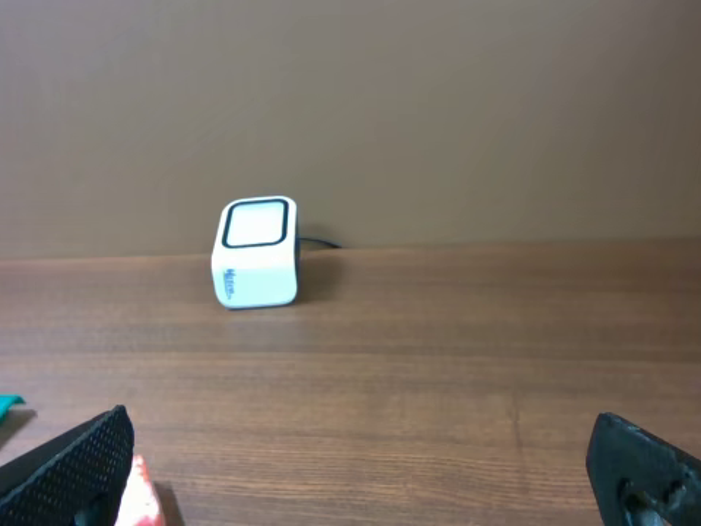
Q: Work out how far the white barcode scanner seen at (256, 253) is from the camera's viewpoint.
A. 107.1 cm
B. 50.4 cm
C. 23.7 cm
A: B
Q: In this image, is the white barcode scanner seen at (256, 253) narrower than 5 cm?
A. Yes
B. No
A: B
